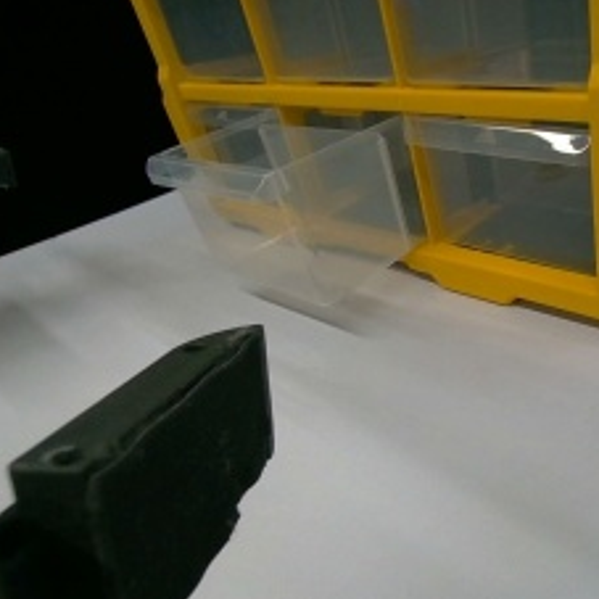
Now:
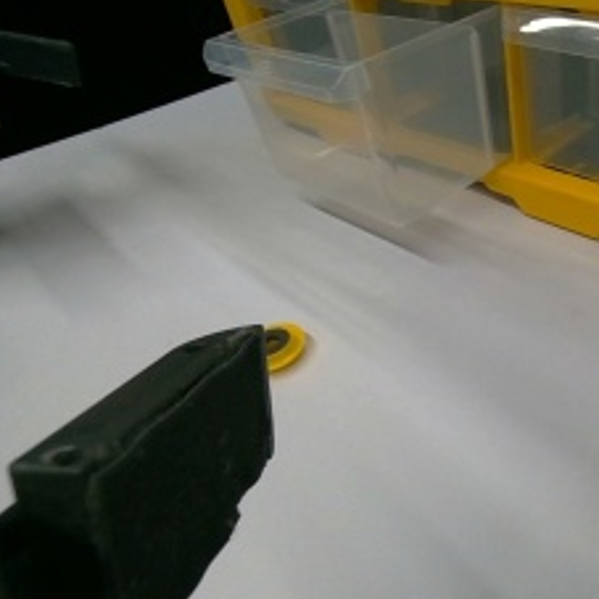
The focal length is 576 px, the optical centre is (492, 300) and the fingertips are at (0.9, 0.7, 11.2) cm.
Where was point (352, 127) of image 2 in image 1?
[282, 223]
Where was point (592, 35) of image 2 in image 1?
[476, 136]
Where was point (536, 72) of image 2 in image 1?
[439, 167]
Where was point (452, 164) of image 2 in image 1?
[375, 249]
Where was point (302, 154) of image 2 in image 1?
[241, 249]
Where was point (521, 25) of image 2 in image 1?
[420, 130]
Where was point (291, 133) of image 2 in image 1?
[233, 231]
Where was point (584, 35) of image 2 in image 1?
[470, 136]
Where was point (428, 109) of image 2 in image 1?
[358, 202]
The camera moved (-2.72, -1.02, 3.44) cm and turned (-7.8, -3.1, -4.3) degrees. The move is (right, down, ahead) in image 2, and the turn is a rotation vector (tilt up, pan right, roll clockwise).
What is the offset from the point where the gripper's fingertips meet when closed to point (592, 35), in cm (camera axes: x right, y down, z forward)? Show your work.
Match in image 1: (476, 136)
Lens distortion: small
Without the rotation = (476, 136) rotated by (7.8, 3.1, 4.3) degrees = (523, 48)
Shift in x = 523 - 592 = -69 px
Pixels from centre = 523 - 492 = 31 px
Depth = (focal length * move right - pixels from centre * move ahead) / shift = (576 * (-2.72) - 31 * 3.44) / (-69) = (-1566.72 - 106.64) / (-69) = -1673.36 / (-69) = 24.3 cm
Right of the camera = (x - centre x) * depth / focal length = (592 - 492) * 24.3 / 576 = 4.2 cm
Down from the camera = (y - centre y) * depth / focal length = (35 - 300) * 24.3 / 576 = -11.2 cm
From the fingertips = (right, down, depth) - fingertips = (4.2, -11.2, 24.3) - (0.9, 0.7, 11.2) = (3.3, -11.9, 13.1) cm
Would the fingertips close on that exact spot? no
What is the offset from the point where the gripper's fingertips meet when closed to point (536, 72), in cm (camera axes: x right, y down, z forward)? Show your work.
Match in image 1: (439, 167)
Lens distortion: small
Without the rotation = (439, 167) rotated by (7.8, 3.1, 4.3) degrees = (482, 79)
Shift in x = 482 - 536 = -54 px
Pixels from centre = 482 - 492 = -10 px
Depth = (focal length * move right - pixels from centre * move ahead) / shift = (576 * (-2.72) - (-10) * 3.44) / (-54) = (-1566.72 - (-34.4)) / (-54) = -1532.32 / (-54) = 28.4 cm
Right of the camera = (x - centre x) * depth / focal length = (536 - 492) * 28.4 / 576 = 2.2 cm
Down from the camera = (y - centre y) * depth / focal length = (72 - 300) * 28.4 / 576 = -11.2 cm
From the fingertips = (right, down, depth) - fingertips = (2.2, -11.2, 28.4) - (0.9, 0.7, 11.2) = (1.3, -11.9, 17.2) cm
Would the fingertips close on that exact spot? no
